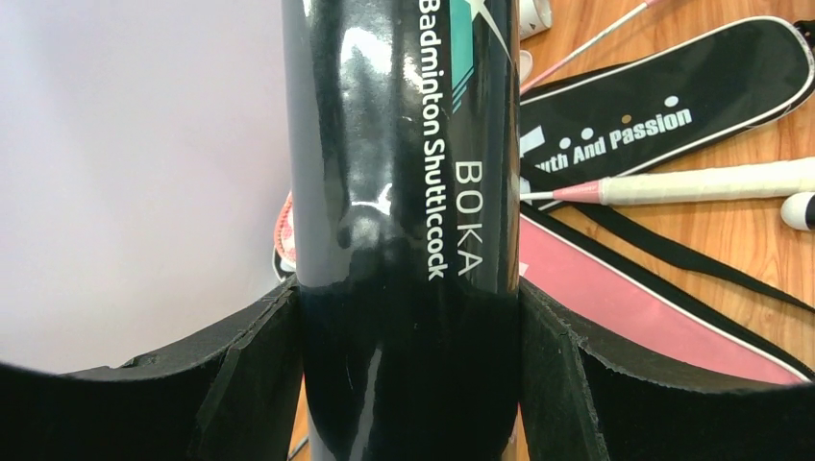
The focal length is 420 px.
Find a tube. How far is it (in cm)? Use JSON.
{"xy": [403, 71], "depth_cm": 9.5}
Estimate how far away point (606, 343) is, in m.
0.088
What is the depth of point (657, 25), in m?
0.448
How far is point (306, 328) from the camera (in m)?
0.116
